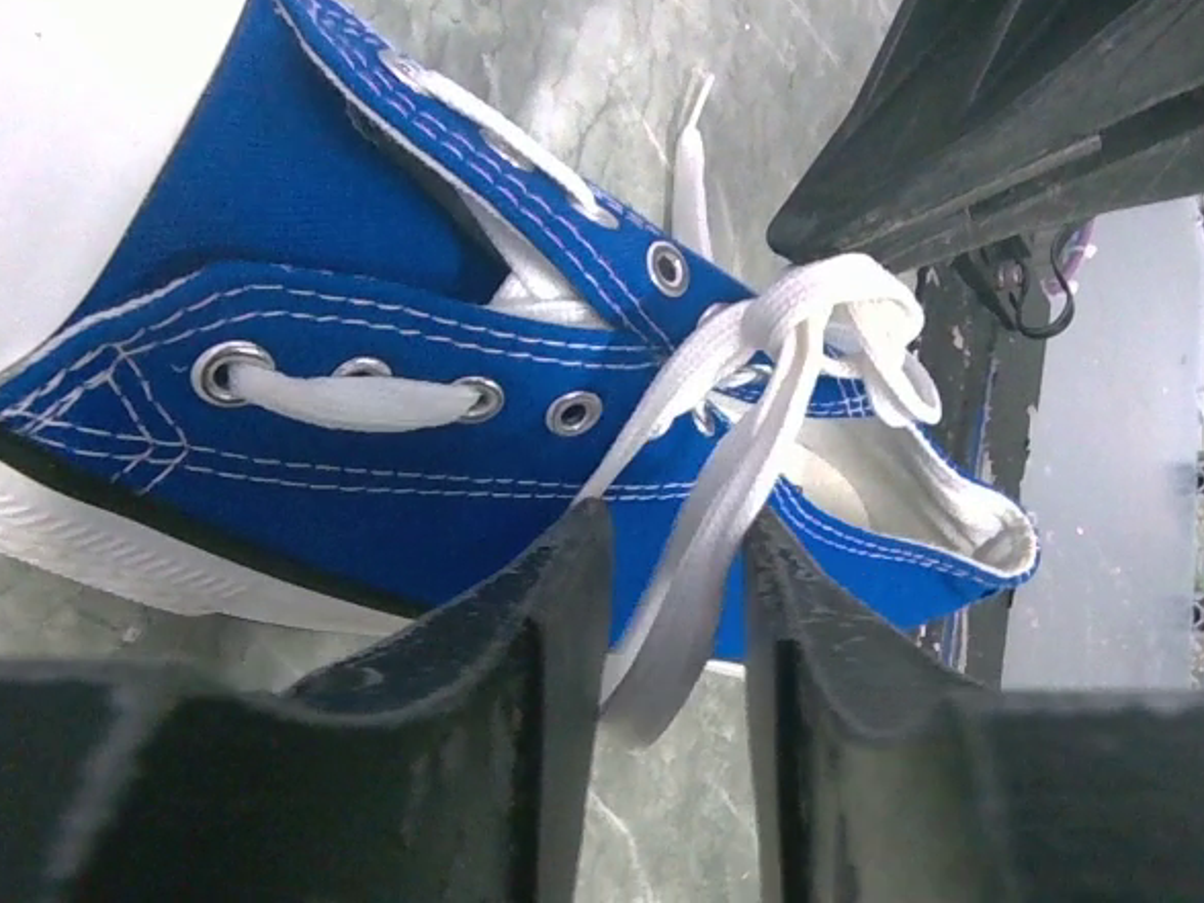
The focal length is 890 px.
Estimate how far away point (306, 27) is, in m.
0.115
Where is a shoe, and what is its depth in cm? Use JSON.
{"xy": [271, 334], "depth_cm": 11.4}
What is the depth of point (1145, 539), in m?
0.597
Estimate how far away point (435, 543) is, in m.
0.141
